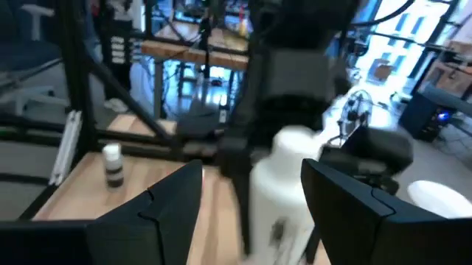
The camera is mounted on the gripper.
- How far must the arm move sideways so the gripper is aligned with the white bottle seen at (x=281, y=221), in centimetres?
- For the white bottle seen at (x=281, y=221): 2.0 centimetres right.
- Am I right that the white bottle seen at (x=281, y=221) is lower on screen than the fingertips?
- Yes.
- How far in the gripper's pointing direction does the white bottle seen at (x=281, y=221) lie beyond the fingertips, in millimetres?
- Approx. 30 millimetres.
